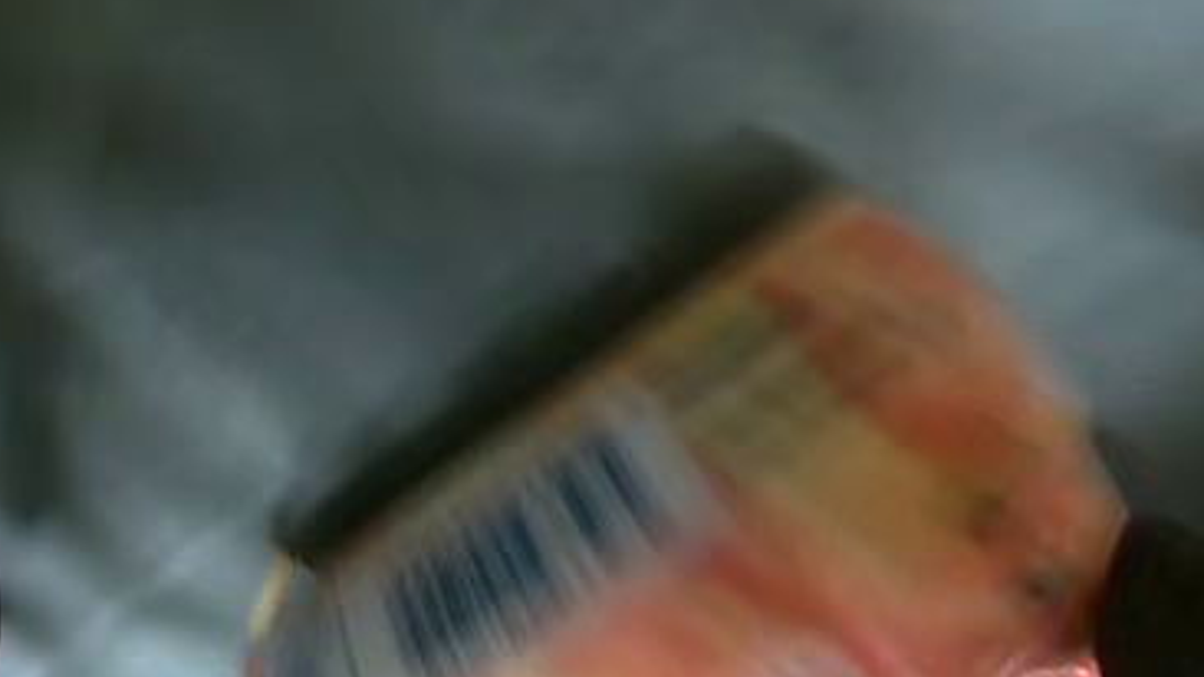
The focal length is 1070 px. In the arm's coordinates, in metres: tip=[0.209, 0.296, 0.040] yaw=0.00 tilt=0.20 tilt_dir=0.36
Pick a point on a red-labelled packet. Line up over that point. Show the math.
Red-labelled packet: pixel (728, 586)
Going straight down, the gripper lands at: (520, 578)
Error right in the image ≈ 0.015 m
Error up in the image ≈ 0.006 m
Image right, in the arm's axes = (cos(yaw), sin(yaw)) = (cos(0.00), sin(0.00)) = (1.000, 0.000)
Image up, in the arm's axes = (-sin(yaw), cos(yaw)) = (0.000, 1.000)
Move = error right × image right + error up × image up = 0.015 × (1.000, 0.000) + 0.006 × (0.000, 1.000) = (0.015, 0.006) m
New position = tip + move = (0.209, 0.296) + (0.015, 0.006) = (0.224, 0.302) m
Distance to move = √(0.015² + 0.006²) = 0.016 m
Lined up before the move (within 0.02 m)? 0.016 < 0.02, so yes
